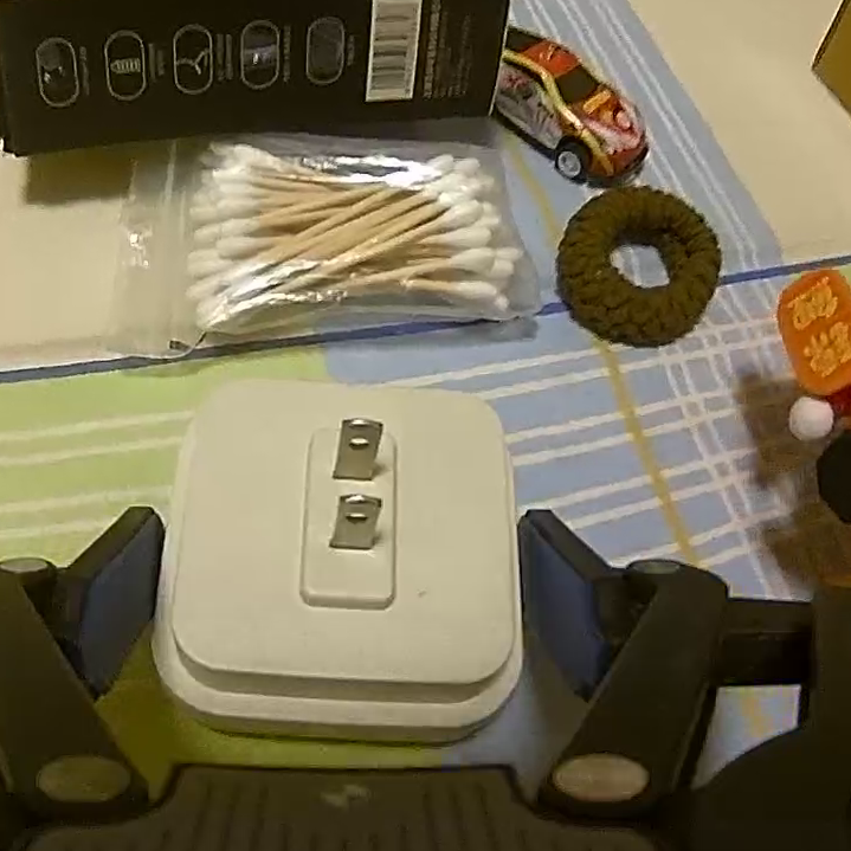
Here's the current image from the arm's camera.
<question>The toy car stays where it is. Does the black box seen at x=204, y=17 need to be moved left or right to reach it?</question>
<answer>right</answer>
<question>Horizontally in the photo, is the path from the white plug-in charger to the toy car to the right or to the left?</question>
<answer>right</answer>
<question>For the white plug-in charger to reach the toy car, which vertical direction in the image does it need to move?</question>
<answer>up</answer>
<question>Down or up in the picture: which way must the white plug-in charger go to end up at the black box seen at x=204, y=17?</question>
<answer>up</answer>
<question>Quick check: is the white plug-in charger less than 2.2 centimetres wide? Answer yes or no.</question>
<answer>no</answer>
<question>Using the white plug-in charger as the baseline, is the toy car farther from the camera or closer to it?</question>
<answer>farther</answer>
